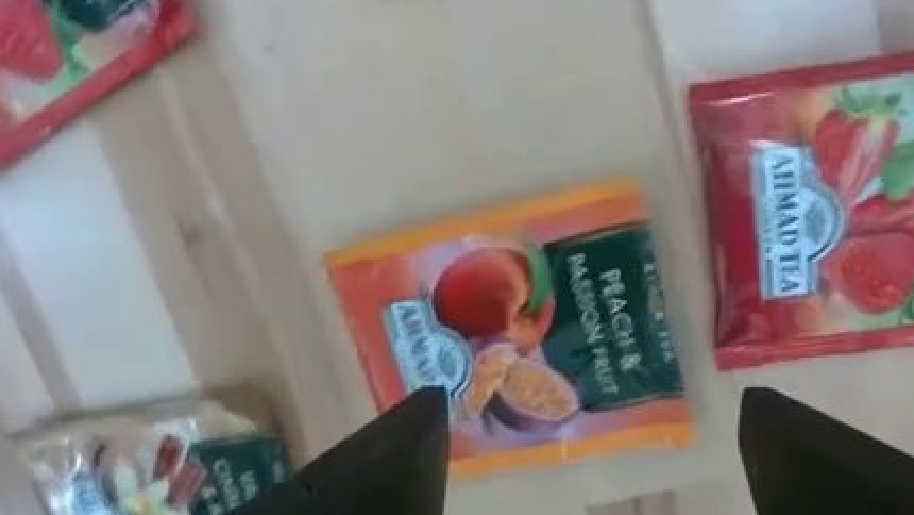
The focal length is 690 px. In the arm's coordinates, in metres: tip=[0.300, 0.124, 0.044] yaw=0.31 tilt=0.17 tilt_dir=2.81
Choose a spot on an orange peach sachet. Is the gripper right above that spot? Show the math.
Orange peach sachet: pixel (509, 326)
Where the gripper would land: (605, 314)
Offset right in the image ≈ -0.023 m
Offset up in the image ≈ -0.003 m
Image right, in the arm's axes = (cos(yaw), sin(yaw)) = (cos(0.31), sin(0.31)) = (0.952, 0.305)
Image up, in the arm's axes = (-sin(yaw), cos(yaw)) = (-0.305, 0.952)
Move = offset right × image right + offset up × image up = -0.023 × (0.952, 0.305) + (-0.003) × (-0.305, 0.952) = (-0.021, -0.010) m
New position = tip + move = (0.300, 0.124) + (-0.021, -0.010) = (0.279, 0.114) m
Distance to move = √((-0.021)² + (-0.010)²) = 0.023 m
Lined up (within 0.02 m)? 0.023 ≥ 0.02, so no
